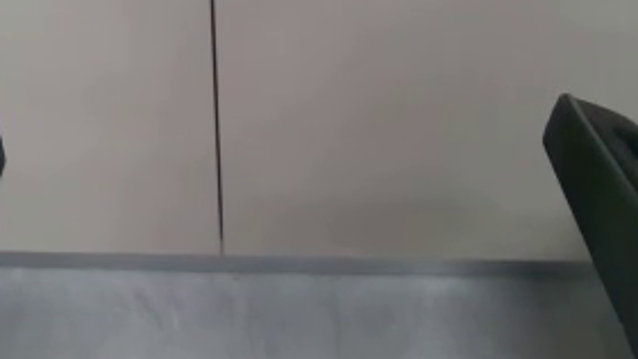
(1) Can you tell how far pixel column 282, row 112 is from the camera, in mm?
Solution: The z-distance from the camera to pixel column 282, row 112 is 550 mm.
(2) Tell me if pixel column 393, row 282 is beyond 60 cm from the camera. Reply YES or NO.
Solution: YES
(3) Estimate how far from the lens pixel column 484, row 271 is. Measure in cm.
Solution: From the viewpoint of this photo, pixel column 484, row 271 is 83.5 cm away.
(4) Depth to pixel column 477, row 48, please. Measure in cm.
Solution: Along the camera's viewing axis, pixel column 477, row 48 is 52.0 cm out.
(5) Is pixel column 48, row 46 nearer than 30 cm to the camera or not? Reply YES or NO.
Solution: NO
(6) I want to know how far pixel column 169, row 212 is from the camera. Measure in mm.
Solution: The camera is separated from pixel column 169, row 212 by 634 mm.
